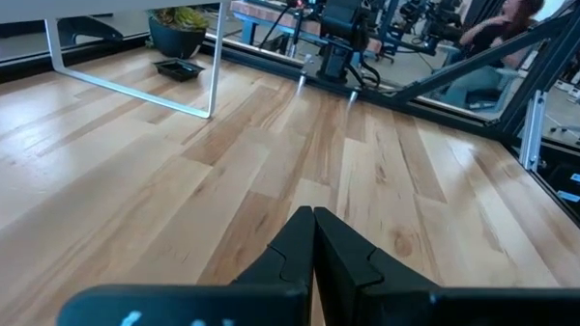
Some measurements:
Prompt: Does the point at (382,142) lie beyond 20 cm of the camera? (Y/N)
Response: Y

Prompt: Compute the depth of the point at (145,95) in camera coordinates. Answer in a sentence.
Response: Its depth is about 43.7 cm.

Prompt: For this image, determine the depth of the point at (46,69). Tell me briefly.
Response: Approximately 42.7 cm.

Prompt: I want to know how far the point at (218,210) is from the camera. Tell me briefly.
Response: Estimated at 28.0 cm.

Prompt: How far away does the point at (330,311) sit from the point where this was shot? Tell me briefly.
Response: Somewhere near 7.9 cm.

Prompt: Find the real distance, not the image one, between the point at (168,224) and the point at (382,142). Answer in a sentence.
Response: They're about 35.8 cm apart.

